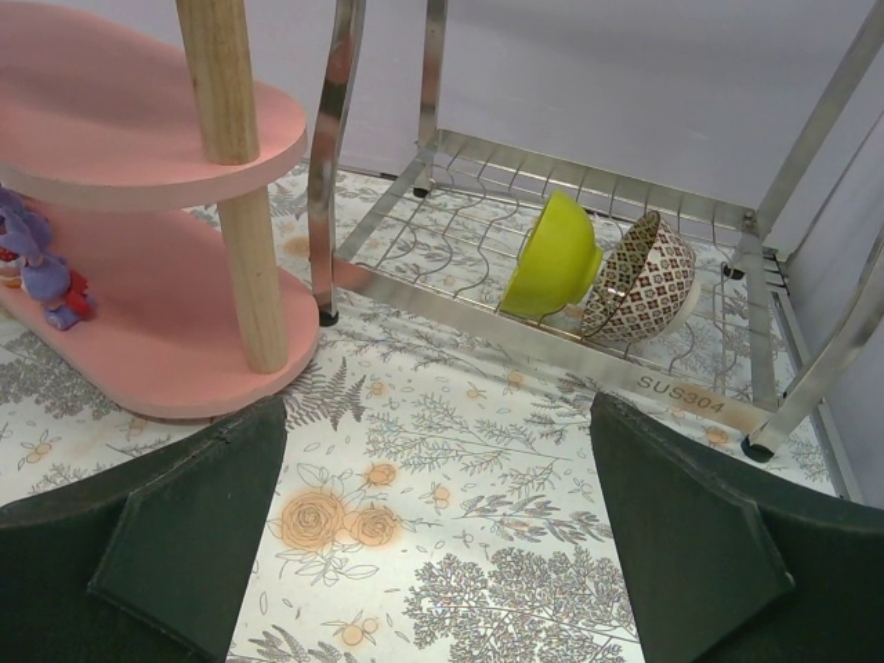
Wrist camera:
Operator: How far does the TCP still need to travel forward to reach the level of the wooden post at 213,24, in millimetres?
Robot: 184
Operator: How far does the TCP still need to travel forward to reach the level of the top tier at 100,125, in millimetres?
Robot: 211
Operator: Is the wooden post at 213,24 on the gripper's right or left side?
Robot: left
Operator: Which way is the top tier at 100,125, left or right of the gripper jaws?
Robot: left
